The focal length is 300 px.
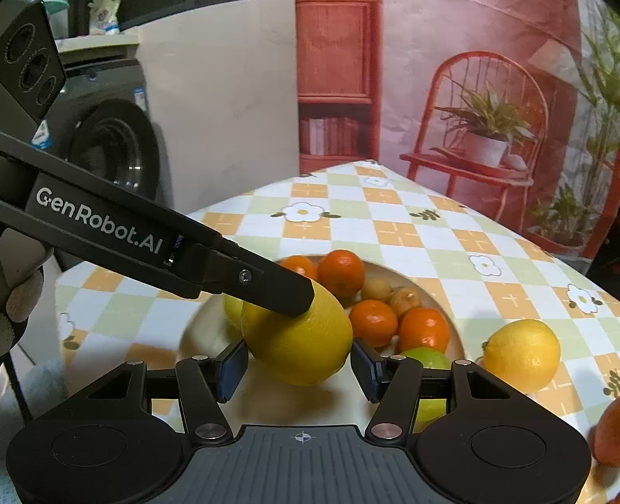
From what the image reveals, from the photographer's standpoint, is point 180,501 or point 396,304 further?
point 396,304

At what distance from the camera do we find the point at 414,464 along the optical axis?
0.044 m

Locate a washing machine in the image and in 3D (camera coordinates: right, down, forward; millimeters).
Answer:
[113, 146], at (-712, -402, 875)

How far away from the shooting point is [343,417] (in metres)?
0.162

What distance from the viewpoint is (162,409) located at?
15.9 centimetres

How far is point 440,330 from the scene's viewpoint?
181 mm

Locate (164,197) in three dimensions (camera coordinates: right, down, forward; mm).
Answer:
(-650, -253, 1221)

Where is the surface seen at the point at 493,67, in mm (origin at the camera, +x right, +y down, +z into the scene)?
(480, -494, 560)

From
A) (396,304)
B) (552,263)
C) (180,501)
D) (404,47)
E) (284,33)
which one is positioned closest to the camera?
(180,501)

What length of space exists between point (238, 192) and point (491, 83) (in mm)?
995

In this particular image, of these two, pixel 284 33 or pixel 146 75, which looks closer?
pixel 284 33

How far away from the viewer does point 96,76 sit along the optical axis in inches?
25.42

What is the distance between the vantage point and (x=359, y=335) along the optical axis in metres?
0.195

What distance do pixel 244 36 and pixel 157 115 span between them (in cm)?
46.3

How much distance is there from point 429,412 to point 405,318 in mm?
81

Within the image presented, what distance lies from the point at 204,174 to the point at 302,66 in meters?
0.676

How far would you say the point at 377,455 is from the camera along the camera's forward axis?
0.155ft

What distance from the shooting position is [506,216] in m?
0.798
